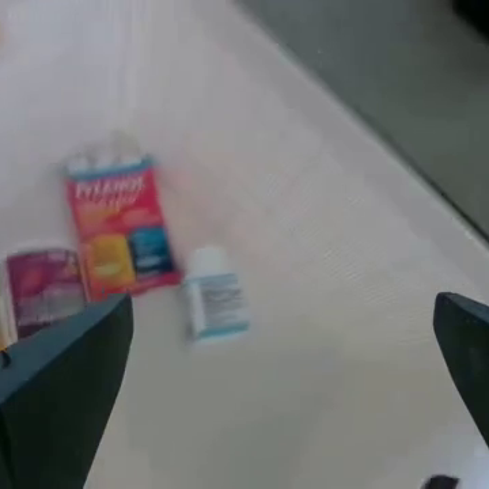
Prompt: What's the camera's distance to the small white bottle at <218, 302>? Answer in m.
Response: It's 0.399 m away.

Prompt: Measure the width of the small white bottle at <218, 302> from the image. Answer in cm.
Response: Probably around 5.2 cm.

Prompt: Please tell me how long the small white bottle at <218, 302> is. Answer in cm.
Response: Probably 8.2 cm.

